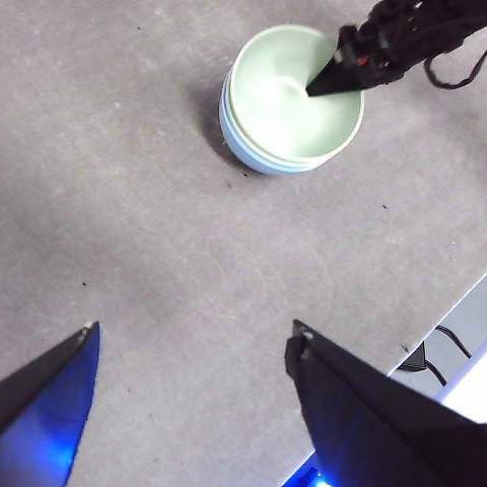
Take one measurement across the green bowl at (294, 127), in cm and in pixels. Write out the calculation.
Real span ≈ 14.7 cm
Edges: (257, 34), (326, 159)
Span in the image = √((326 - 257)² + (159 - 34)²) = 143 px
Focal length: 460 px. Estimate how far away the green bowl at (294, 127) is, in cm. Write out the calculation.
Depth = focal length × real span / span in the image = 460 × 14.7 / 143 = 47.3 cm
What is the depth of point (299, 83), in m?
0.520
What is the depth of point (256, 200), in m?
0.522
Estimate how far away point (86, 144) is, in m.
0.521
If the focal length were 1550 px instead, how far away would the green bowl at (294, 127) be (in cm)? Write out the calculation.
Depth = focal length × real span / span in the image = 1550 × 14.7 / 143 = 159.3 cm
